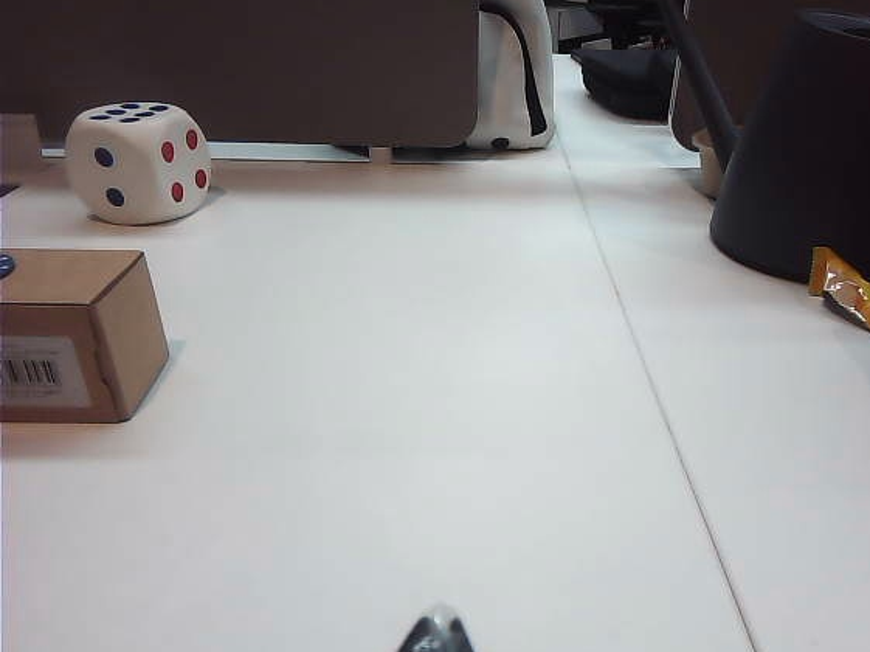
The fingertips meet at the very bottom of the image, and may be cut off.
Question: Should the TCP slide left or right to align with the box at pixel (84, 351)?
Answer: left

Question: How far ahead of your fingertips is the box, counting only the way the gripper faces? No need to be exact.
Answer: 220 mm

